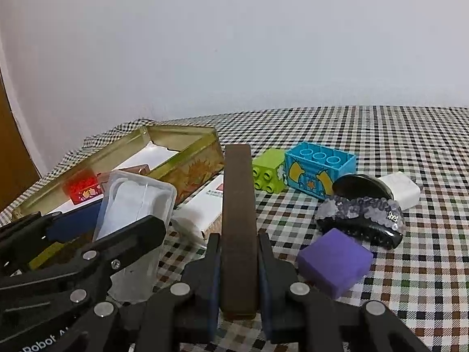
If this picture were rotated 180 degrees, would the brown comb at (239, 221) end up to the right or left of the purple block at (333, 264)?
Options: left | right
right
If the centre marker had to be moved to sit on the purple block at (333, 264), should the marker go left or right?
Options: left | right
right
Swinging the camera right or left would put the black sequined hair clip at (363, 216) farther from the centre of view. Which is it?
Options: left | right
left
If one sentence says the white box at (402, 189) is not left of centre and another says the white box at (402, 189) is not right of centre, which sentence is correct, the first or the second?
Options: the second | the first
the first
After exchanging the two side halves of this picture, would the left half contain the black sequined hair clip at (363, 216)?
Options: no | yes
yes
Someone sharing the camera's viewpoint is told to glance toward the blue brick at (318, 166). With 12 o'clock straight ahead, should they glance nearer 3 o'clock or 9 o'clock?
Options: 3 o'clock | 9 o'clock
3 o'clock
